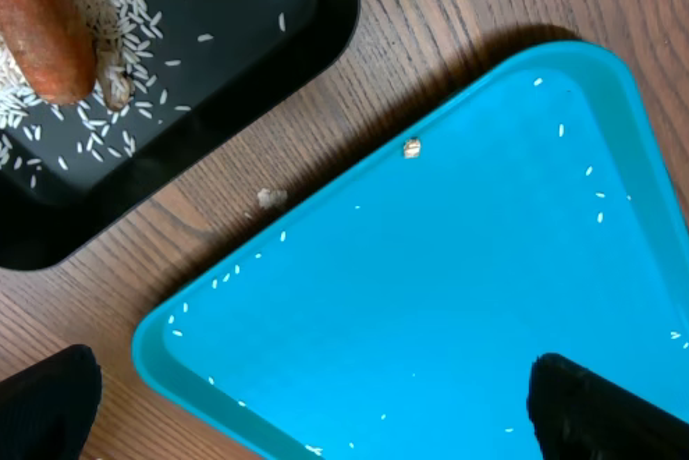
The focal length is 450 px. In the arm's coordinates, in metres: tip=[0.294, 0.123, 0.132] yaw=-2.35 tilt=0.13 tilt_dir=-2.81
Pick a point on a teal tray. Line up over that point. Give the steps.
Teal tray: pixel (365, 328)
Spot straight below the gripper: (279, 135)
Offset right in the picture: about 0.049 m
Offset up in the picture: about -0.126 m
Picture right, in the arm's axes = (cos(yaw), sin(yaw)) = (cos(-2.35), sin(-2.35)) = (-0.703, -0.711)
Picture up, in the arm's axes = (-sin(yaw), cos(yaw)) = (0.711, -0.703)
Move = offset right * picture right + offset up * picture up = 0.049 * (-0.703, -0.711) + (-0.126) * (0.711, -0.703) = (-0.124, 0.054) m
Target = tip + move = (0.294, 0.123) + (-0.124, 0.054) = (0.170, 0.177) m
Distance to move = sqrt((-0.124)^2 + 0.054^2) = 0.135 m
Already lined up (within 0.02 m)? 0.135 >= 0.02, so no
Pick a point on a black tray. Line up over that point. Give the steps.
Black tray: pixel (18, 225)
Spot straight below the gripper: (279, 135)
Offset right in the picture: about -0.121 m
Offset up in the picture: about -0.031 m
Picture right, in the arm's axes = (cos(yaw), sin(yaw)) = (cos(-2.35), sin(-2.35)) = (-0.703, -0.711)
Picture up, in the arm's axes = (-sin(yaw), cos(yaw)) = (0.711, -0.703)
Move = offset right * picture right + offset up * picture up = -0.121 * (-0.703, -0.711) + (-0.031) * (0.711, -0.703) = (0.063, 0.108) m
Target = tip + move = (0.294, 0.123) + (0.063, 0.108) = (0.357, 0.231) m
Distance to move = sqrt(0.063^2 + 0.108^2) = 0.125 m
Already lined up (within 0.02 m)? 0.125 >= 0.02, so no
